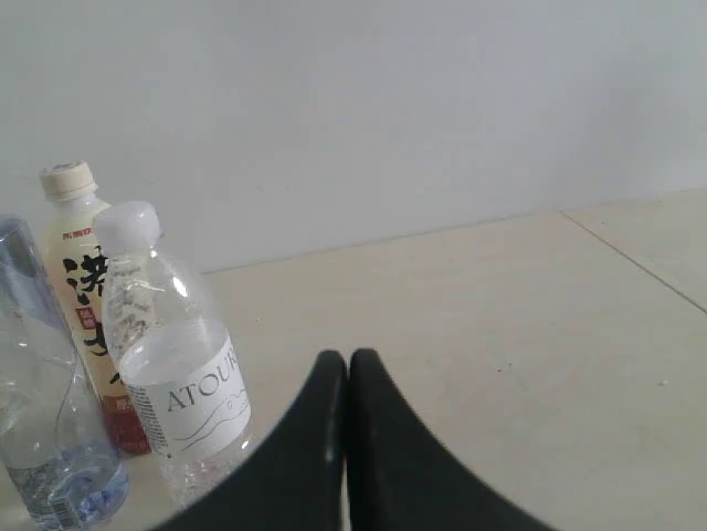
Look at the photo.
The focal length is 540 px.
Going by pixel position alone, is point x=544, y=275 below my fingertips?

No.

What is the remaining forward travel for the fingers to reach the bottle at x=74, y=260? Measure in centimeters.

Roughly 21.8 cm.

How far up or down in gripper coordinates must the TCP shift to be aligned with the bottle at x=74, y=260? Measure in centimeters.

5.8 cm down.

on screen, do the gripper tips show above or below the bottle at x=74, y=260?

Below.

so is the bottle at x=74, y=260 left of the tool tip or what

Yes.

